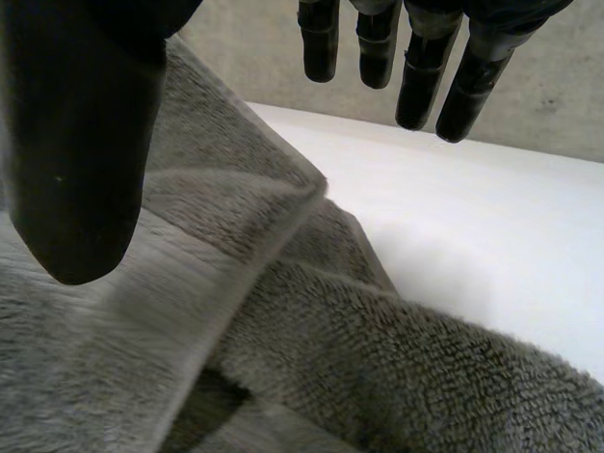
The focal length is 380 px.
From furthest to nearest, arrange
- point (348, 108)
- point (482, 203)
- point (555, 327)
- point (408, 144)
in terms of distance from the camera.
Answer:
1. point (348, 108)
2. point (408, 144)
3. point (482, 203)
4. point (555, 327)

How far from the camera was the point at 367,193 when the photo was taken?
0.487 meters

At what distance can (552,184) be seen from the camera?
0.505 metres

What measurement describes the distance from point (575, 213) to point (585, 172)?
12.7 centimetres

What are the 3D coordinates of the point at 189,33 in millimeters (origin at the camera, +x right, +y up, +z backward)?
(-258, 442, -857)

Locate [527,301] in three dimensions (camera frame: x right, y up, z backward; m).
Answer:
(0.205, -0.068, -0.344)

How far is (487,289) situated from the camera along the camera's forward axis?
354 mm

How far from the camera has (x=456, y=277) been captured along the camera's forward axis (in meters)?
0.367

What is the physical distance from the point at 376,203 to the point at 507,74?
1.097 ft

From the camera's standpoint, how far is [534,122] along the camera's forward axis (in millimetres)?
593

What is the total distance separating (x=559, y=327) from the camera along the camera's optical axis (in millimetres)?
321

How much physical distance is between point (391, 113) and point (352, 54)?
13.1 cm

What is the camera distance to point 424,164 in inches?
21.72

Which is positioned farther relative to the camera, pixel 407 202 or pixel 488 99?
pixel 488 99

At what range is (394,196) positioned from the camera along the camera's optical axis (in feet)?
1.585

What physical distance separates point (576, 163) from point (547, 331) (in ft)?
1.194

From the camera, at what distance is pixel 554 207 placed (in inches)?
18.22

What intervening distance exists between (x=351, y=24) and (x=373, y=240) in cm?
46.8

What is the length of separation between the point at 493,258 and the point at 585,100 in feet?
1.149

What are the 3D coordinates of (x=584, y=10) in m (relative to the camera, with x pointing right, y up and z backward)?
(0.389, 0.298, -0.517)

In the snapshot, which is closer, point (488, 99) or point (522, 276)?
point (522, 276)

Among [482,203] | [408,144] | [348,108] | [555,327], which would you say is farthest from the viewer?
[348,108]

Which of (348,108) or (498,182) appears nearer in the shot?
(498,182)
